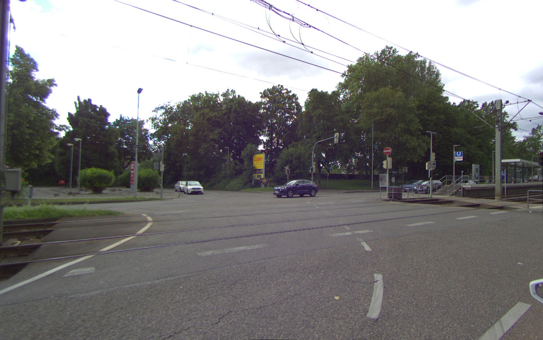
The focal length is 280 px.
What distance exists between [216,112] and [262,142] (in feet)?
32.2

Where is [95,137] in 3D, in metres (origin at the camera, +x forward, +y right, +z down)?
(46.73, -29.92, -5.57)

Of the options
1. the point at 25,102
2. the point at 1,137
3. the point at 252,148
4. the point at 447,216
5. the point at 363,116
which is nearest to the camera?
the point at 1,137

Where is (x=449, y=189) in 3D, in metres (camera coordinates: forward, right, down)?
(26.58, 16.83, 1.58)

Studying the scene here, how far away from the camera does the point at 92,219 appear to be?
8.01 m

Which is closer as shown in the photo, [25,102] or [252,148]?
[25,102]

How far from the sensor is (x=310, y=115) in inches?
1715

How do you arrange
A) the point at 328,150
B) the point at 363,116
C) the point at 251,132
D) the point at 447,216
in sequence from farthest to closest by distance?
the point at 251,132 > the point at 363,116 > the point at 328,150 > the point at 447,216

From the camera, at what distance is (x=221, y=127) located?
4810 centimetres

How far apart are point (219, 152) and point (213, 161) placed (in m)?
1.80

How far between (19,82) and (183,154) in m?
31.2

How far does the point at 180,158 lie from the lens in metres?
53.6

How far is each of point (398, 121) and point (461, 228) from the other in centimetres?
3855

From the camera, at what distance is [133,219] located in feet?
26.5

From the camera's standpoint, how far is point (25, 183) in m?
9.75

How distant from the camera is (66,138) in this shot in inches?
1610

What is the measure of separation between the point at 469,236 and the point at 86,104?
170 feet

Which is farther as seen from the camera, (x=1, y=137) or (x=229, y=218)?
(x=229, y=218)

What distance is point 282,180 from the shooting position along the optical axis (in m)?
38.8

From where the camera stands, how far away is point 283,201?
15247 millimetres

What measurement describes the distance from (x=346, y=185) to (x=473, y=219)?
30959 millimetres

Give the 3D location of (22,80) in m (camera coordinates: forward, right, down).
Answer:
(17.10, -15.40, -5.37)

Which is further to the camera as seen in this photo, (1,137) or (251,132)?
(251,132)
